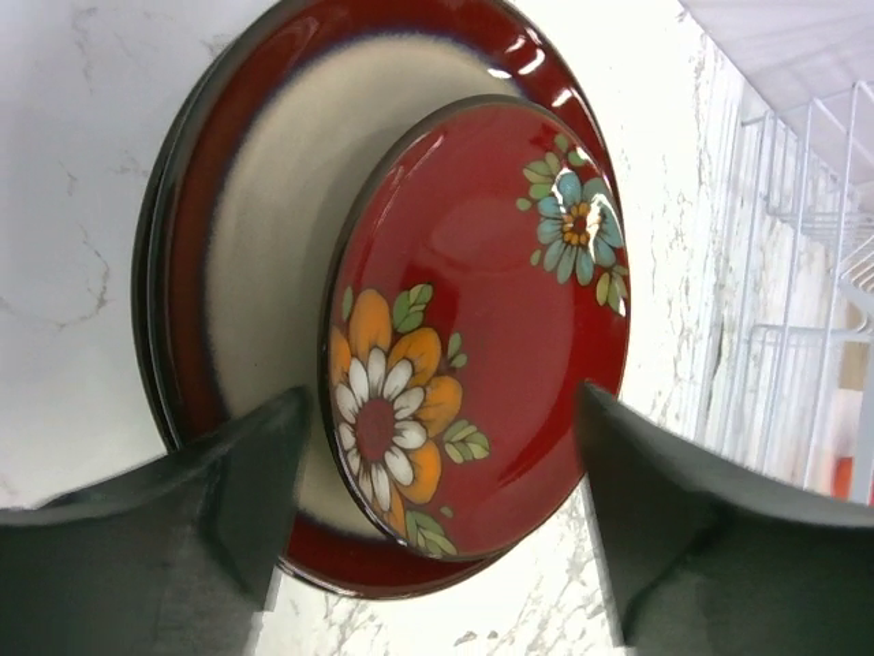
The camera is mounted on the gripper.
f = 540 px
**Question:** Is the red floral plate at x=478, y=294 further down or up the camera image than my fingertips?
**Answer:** Up.

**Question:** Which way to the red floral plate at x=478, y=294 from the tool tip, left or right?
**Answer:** Right.

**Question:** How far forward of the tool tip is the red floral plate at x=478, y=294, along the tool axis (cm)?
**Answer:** 5.0 centimeters.

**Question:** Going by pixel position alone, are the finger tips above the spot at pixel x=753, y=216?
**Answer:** No.

